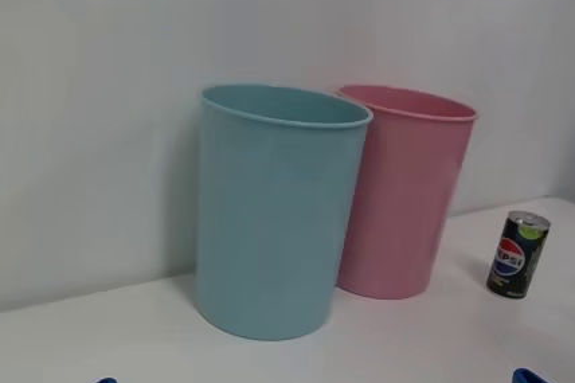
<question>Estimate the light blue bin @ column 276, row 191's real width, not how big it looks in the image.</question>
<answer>Roughly 140 mm</answer>
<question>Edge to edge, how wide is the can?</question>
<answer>Roughly 50 mm</answer>
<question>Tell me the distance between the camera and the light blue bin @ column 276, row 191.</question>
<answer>Roughly 447 mm</answer>
